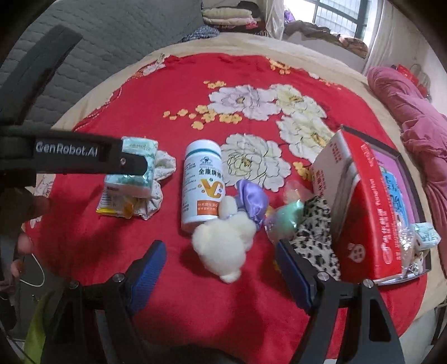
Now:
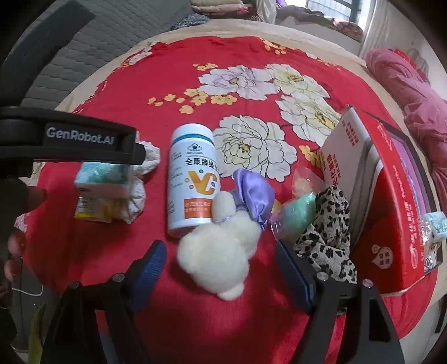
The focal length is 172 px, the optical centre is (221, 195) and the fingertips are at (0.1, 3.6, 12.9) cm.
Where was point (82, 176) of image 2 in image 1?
[111, 177]
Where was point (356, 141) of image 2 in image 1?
[339, 159]
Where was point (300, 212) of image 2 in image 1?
[289, 216]
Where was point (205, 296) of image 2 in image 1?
[209, 278]
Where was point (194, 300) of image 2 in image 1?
[199, 283]
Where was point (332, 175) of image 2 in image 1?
[319, 187]
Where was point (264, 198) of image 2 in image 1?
[259, 203]
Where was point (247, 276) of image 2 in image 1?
[244, 264]
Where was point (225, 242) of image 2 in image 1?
[228, 234]
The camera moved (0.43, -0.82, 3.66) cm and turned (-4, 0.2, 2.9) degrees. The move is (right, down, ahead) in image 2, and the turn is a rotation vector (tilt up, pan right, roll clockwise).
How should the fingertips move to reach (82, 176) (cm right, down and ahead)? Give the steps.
Same point in image 1: (111, 177)
Lens distortion: too large to triangulate
Depth: about 10.9 cm
Right of the camera: about -11.8 cm
Down from the camera: about -1.6 cm
From the fingertips = (right, down, depth) - fingertips = (-11.8, -1.6, 10.9) - (0.1, 3.6, 12.9) = (-11.9, -5.2, -2.0) cm
Between the fingers? no
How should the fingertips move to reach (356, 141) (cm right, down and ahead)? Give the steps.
Same point in image 1: (339, 159)
Lens distortion: too large to triangulate
Depth: about 11.9 cm
Right of the camera: about 12.7 cm
Down from the camera: about -5.1 cm
From the fingertips = (right, down, depth) - fingertips = (12.7, -5.1, 11.9) - (0.1, 3.6, 12.9) = (12.6, -8.7, -1.0) cm
Between the fingers? no
